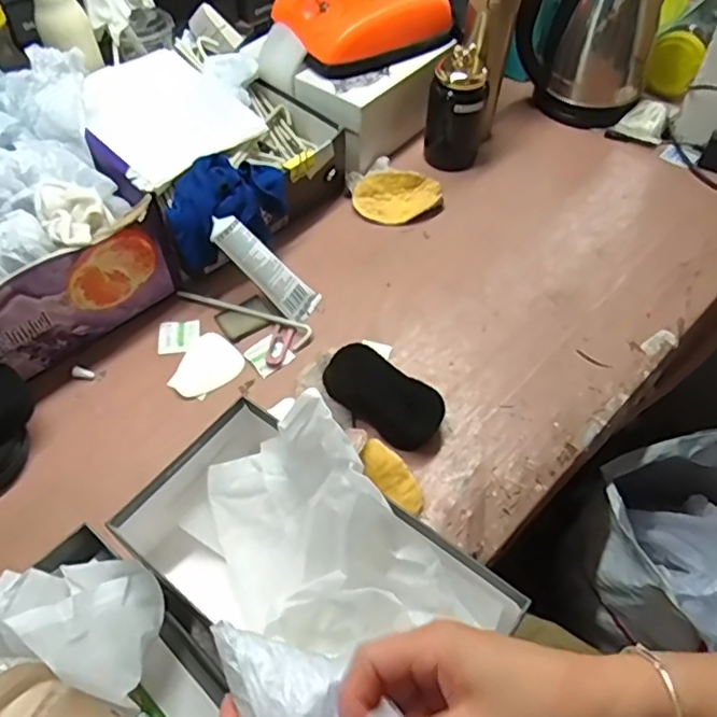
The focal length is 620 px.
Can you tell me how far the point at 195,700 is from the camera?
496 mm

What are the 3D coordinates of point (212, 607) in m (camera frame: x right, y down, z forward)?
(-0.123, 0.211, 0.526)

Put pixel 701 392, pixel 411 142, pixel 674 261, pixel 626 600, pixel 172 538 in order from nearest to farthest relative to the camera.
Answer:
pixel 172 538 → pixel 626 600 → pixel 674 261 → pixel 411 142 → pixel 701 392

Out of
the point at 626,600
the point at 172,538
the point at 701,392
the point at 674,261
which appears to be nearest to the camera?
the point at 172,538

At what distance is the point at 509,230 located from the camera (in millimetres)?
813

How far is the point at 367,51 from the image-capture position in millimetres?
812

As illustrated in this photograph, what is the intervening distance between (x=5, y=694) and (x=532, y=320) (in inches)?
24.26

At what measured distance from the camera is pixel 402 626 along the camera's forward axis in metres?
0.47

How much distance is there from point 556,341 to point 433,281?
0.534 ft

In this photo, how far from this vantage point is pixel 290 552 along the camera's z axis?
53.3cm

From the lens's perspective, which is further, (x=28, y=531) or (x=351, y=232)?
(x=351, y=232)

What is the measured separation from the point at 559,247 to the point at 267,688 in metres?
0.64

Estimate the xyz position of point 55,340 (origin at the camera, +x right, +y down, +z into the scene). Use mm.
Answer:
(-323, -19, 663)

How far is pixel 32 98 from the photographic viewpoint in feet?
2.32

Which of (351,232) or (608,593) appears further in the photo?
(351,232)

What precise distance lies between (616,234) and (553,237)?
0.08 m

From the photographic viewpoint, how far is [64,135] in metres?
0.69

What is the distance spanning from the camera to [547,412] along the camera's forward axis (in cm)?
65.5

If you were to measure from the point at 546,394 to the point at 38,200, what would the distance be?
0.56 m

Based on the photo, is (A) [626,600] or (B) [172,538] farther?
(A) [626,600]

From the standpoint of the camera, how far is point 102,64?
0.86 metres

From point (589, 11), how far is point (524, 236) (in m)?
0.35

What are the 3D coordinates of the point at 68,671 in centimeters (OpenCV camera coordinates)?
(-19.7, 21.2, 42.2)
